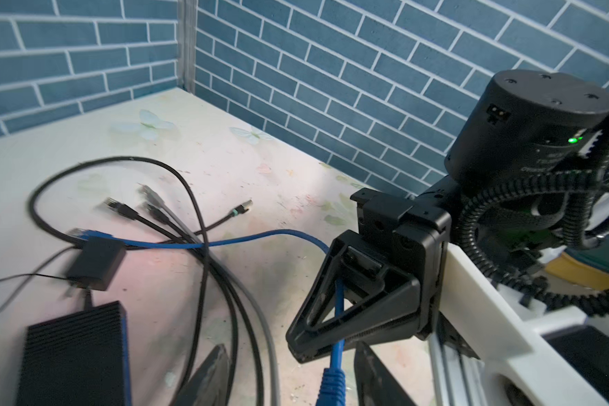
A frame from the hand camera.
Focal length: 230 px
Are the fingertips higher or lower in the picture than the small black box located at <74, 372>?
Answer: higher
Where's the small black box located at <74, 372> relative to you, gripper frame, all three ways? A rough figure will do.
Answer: 17 centimetres left, 10 centimetres down, 6 centimetres forward
